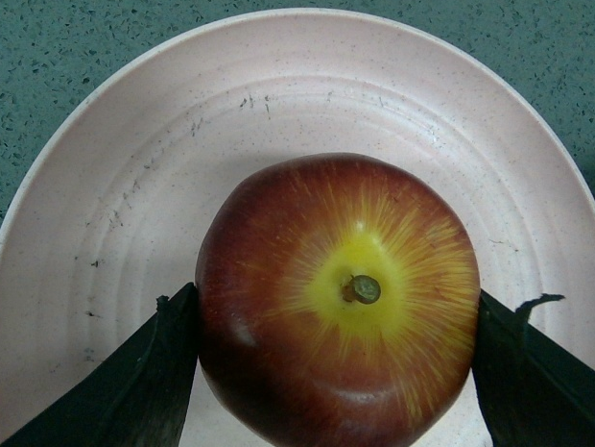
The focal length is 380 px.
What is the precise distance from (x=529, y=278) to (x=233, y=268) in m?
0.14

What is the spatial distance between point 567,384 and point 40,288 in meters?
0.14

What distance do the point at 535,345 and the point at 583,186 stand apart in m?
0.11

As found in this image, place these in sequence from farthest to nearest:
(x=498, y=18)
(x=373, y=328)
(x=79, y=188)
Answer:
(x=498, y=18) > (x=79, y=188) > (x=373, y=328)

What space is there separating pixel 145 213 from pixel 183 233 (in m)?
0.02

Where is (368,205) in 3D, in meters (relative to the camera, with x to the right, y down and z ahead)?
(0.016, -0.004, 0.087)

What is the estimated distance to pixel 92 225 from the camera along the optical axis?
0.13m

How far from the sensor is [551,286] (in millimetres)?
163

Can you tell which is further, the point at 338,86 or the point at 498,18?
the point at 498,18

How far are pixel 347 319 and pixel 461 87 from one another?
0.12 metres

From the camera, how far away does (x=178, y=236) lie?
0.14 metres

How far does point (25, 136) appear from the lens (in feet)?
0.47

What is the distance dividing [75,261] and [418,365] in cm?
11.5

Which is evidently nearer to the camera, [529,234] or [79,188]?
[79,188]

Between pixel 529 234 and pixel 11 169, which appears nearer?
pixel 11 169

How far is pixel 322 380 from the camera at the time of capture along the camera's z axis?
0.08 metres

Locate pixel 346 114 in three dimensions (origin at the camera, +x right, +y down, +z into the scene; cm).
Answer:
(2.1, -4.6, 16.5)

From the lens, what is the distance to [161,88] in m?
0.14

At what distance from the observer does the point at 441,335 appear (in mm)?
84

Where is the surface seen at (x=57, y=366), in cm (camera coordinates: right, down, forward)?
(-7.9, 4.7, 12.3)

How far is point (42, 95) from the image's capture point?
14.8cm

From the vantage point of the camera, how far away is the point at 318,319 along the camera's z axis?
0.08m

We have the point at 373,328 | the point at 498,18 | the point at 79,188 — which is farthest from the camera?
the point at 498,18
